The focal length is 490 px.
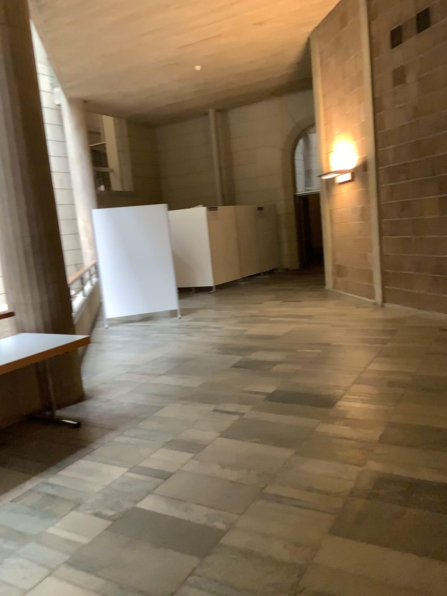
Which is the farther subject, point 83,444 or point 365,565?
point 83,444

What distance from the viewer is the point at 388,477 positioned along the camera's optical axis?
9.16 ft

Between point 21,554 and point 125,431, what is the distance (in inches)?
55.4

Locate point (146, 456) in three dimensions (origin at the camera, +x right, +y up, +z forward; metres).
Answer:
(-0.52, -1.08, 3.33)

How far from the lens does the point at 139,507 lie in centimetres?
271

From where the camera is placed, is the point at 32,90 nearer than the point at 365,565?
No

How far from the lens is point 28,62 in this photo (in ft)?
13.6

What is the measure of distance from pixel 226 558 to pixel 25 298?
2.93 m

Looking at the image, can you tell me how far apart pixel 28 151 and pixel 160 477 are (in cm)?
291

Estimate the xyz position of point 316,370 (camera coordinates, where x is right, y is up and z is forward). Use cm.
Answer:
(89, -71, 478)

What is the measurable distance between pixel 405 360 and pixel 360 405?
1084 millimetres

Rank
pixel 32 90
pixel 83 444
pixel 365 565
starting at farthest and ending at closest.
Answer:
pixel 32 90 → pixel 83 444 → pixel 365 565

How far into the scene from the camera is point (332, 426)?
354 cm

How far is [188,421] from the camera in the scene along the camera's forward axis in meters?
3.85

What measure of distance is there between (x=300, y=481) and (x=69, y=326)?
2637 mm

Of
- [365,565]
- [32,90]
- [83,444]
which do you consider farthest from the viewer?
[32,90]

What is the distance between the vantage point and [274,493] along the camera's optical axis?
8.98 ft

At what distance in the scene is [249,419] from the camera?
12.5 ft

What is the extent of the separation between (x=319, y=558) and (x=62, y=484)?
65.4 inches

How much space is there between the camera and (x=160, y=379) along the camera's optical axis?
4879 mm

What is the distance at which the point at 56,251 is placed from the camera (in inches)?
173

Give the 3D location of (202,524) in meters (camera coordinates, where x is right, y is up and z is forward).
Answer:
(-0.11, -1.16, 2.52)
